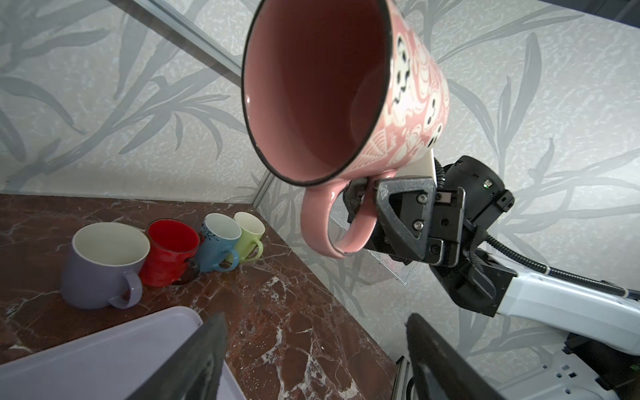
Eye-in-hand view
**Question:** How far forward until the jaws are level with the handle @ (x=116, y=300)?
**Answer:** ~0.173m

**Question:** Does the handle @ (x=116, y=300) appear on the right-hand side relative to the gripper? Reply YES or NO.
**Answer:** NO

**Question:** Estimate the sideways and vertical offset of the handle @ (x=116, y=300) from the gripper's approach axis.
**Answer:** left: 0.292m, down: 0.183m

